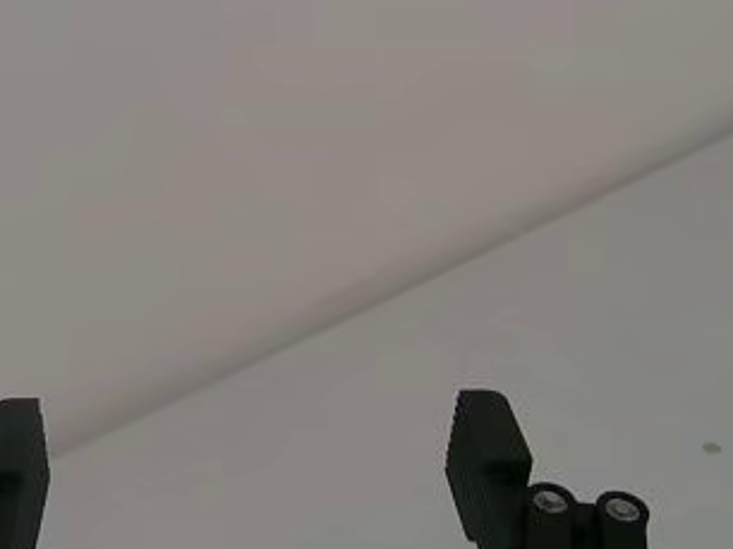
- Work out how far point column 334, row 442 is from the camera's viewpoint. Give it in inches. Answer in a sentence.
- Point column 334, row 442 is at a depth of 15.5in.
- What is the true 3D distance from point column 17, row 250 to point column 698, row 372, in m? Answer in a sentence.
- The distance from point column 17, row 250 to point column 698, row 372 is 0.287m.
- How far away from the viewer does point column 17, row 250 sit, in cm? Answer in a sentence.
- From the lens, point column 17, row 250 is about 37.4cm away.
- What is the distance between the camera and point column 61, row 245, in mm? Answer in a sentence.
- The depth of point column 61, row 245 is 386mm.
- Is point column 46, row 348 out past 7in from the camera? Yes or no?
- yes
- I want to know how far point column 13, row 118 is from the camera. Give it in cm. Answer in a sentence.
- The depth of point column 13, row 118 is 35.3cm.
